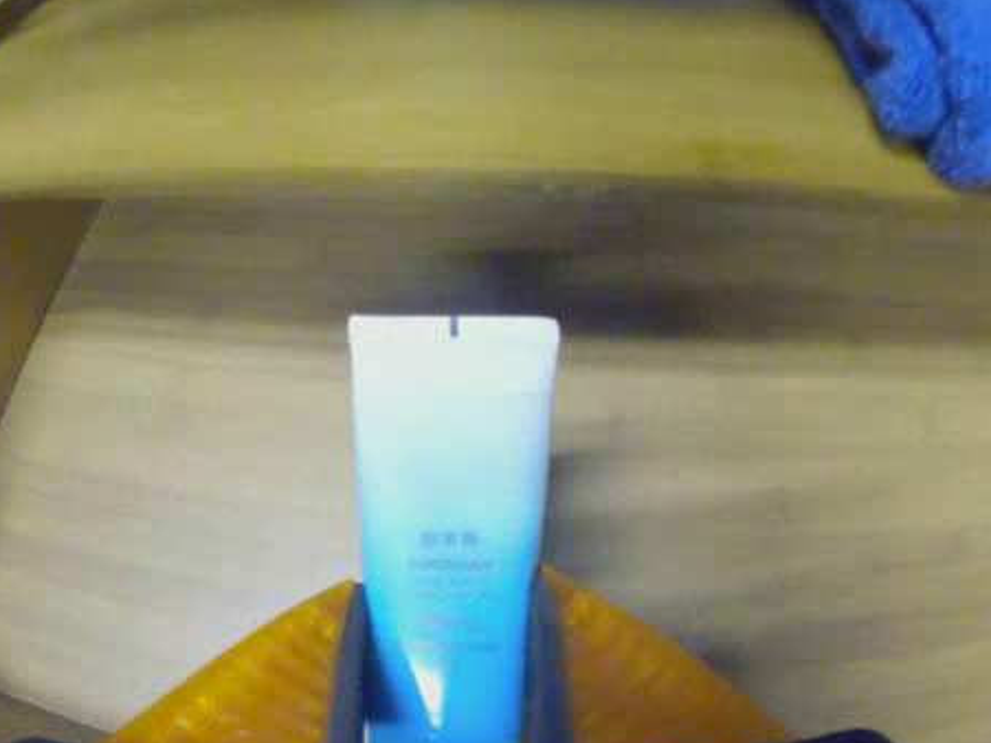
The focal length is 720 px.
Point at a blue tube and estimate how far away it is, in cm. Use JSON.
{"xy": [447, 370], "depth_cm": 12.1}
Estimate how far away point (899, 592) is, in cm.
21.6
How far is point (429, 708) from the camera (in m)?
0.120
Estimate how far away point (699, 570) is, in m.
0.235
